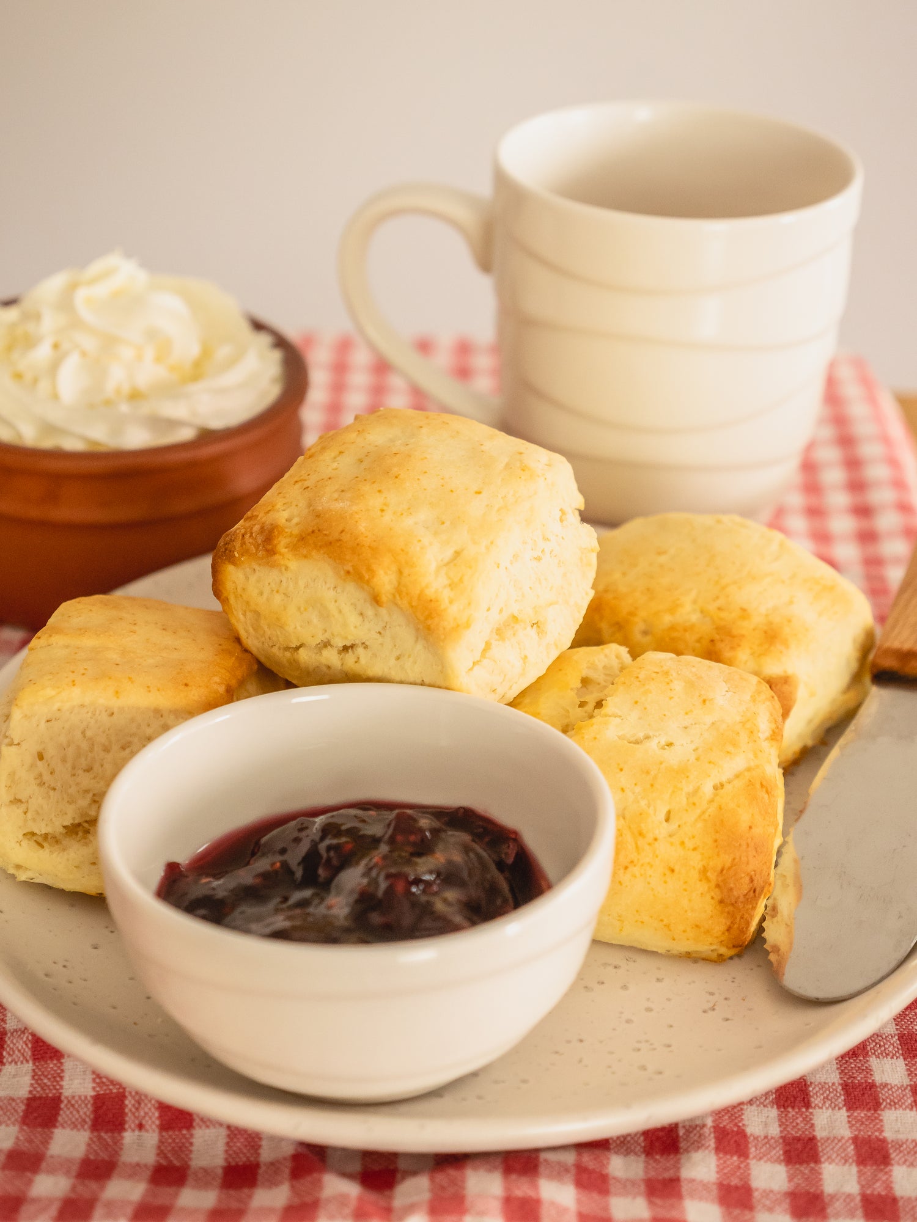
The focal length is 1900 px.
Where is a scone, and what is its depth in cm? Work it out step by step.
Location: (411, 559)
Edge pixels: (213, 574), (594, 545)
Size in the image = sqrt((594 - 213)^2 + (574 - 545)^2) = 382 px
True size ≈ 7.4 cm
Depth = focal length * true size / size in the image = 1900 * 7.4 / 382 = 36.8 cm
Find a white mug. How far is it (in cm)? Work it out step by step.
Location: (648, 296)
Edge pixels: (340, 252), (835, 325)
Size in the image = sqrt((835 - 340)^2 + (325 - 252)^2) = 500 px
True size ≈ 13.0 cm
Depth = focal length * true size / size in the image = 1900 * 13.0 / 500 = 49.4 cm
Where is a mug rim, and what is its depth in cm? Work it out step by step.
Location: (666, 219)
Edge pixels: (494, 153), (861, 175)
Size in the image = sqrt((861 - 494)^2 + (175 - 153)^2) = 368 px
True size ≈ 9.2 cm
Depth = focal length * true size / size in the image = 1900 * 9.2 / 368 = 47.5 cm
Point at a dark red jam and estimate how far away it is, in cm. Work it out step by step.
Location: (358, 875)
Edge pixels: (160, 882), (538, 864)
Size in the image = sqrt((538 - 160)^2 + (882 - 864)^2) = 378 px
True size ≈ 6.5 cm
Depth = focal length * true size / size in the image = 1900 * 6.5 / 378 = 32.7 cm
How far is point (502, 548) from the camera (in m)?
0.361
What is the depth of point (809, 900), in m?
0.355
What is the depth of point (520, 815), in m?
0.351
